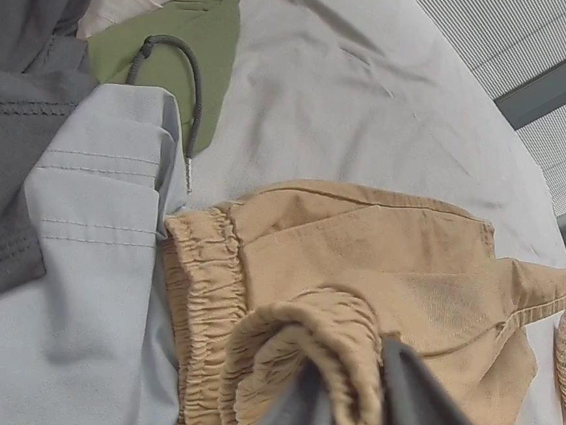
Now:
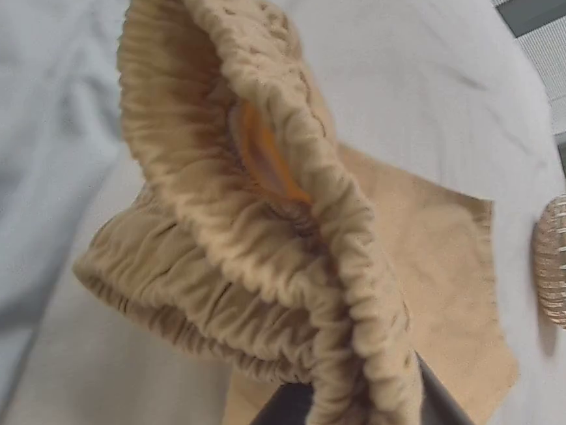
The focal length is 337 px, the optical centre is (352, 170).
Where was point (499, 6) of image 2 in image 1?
[497, 100]
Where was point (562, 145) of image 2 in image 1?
[564, 229]
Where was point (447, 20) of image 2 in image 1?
[463, 142]
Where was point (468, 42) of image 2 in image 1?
[481, 159]
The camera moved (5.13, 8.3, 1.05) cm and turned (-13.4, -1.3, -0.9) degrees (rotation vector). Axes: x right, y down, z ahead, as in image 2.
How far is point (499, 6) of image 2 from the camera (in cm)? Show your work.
In image 1: (497, 100)
Lens distortion: too large to triangulate
Estimated depth ~ 129.6 cm
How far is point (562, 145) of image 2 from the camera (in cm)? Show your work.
In image 1: (564, 229)
Lens distortion: too large to triangulate
Estimated depth ~ 168.5 cm
